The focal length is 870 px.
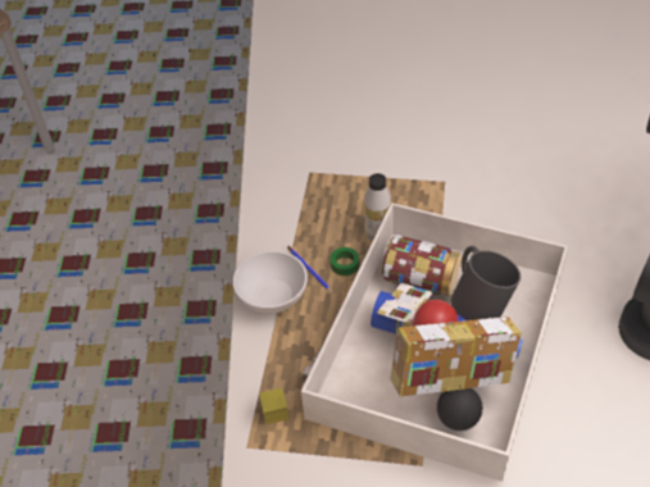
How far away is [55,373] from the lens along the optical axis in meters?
2.100

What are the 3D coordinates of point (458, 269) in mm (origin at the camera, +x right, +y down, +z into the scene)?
(219, 43, 1419)

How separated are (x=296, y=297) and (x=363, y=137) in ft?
1.488

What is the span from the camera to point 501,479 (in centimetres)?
119.4

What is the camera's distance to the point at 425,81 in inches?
71.45

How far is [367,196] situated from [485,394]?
384 millimetres

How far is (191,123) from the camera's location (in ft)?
8.904

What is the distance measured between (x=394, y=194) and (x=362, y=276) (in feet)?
0.861

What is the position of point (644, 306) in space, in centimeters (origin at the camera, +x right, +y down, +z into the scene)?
(48.7, 9.7, 130.9)

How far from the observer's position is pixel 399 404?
128.7 cm

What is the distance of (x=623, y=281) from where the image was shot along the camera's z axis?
1430 mm

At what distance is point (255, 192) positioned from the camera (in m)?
1.612

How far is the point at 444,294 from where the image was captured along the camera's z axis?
139.2 cm

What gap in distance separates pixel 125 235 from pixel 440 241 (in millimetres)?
1183

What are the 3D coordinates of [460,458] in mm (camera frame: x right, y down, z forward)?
(189, 299, 1193)

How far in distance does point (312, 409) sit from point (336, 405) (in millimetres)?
50

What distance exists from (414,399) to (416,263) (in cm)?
22.0

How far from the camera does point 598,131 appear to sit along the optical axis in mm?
1686
